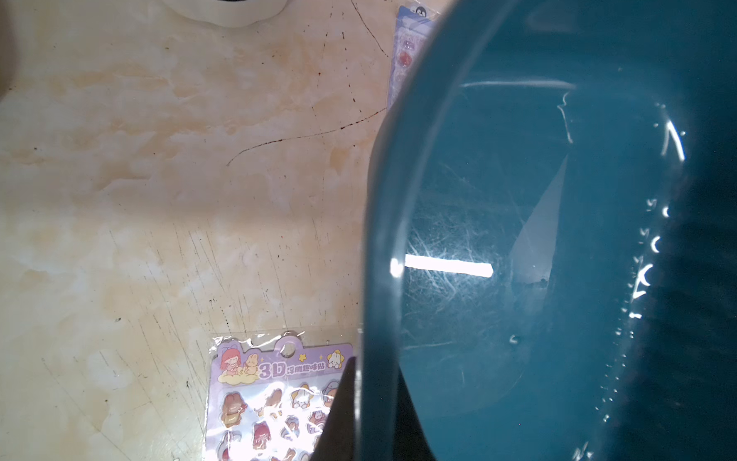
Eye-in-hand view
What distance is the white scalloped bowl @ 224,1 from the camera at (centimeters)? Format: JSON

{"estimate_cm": 14.9}

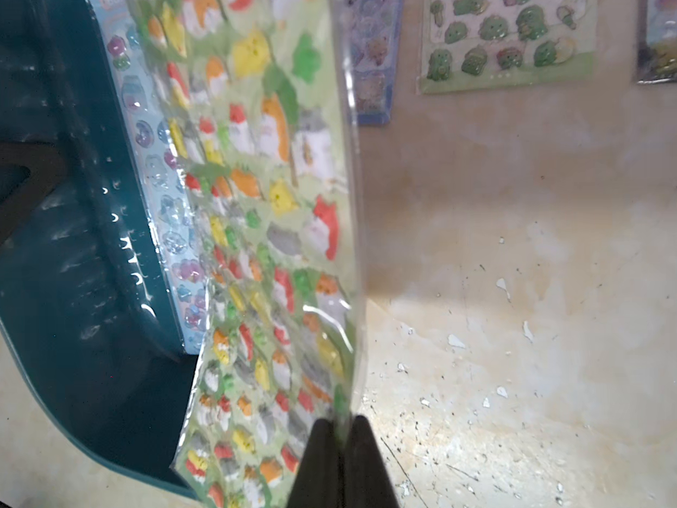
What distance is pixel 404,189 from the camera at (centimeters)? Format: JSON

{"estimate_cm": 24.1}

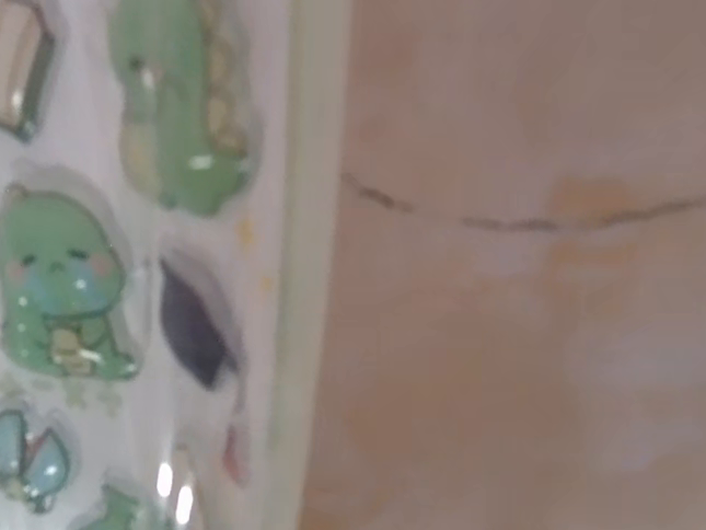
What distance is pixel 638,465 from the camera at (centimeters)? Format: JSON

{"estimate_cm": 7.9}

